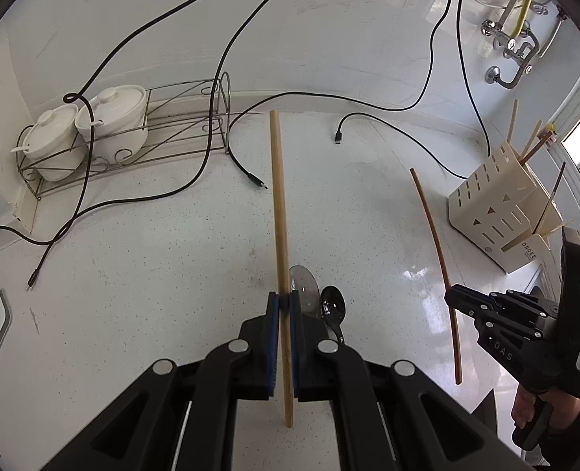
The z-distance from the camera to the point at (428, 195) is 0.37 m.
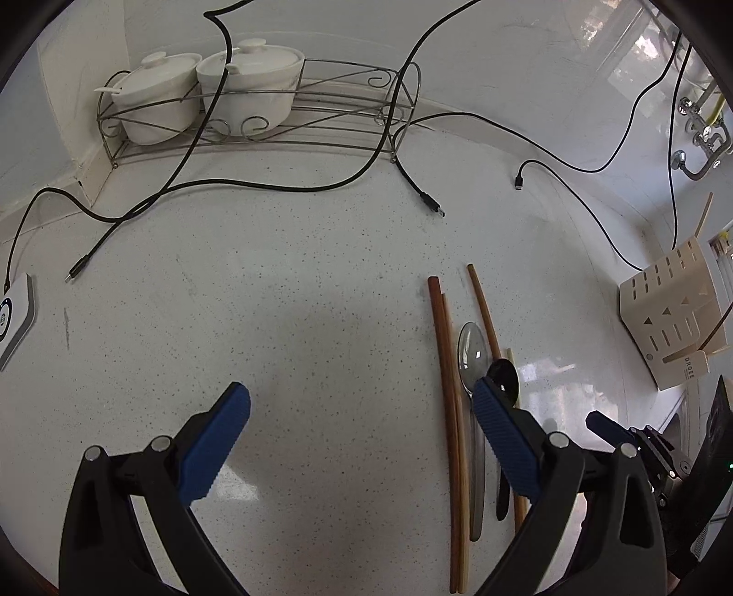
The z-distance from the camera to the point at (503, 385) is 0.18 m.
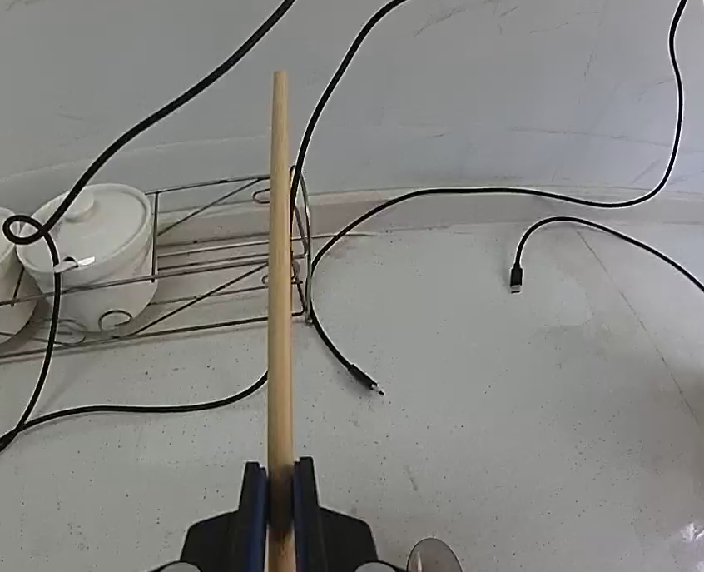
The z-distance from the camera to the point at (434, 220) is 0.47 m.
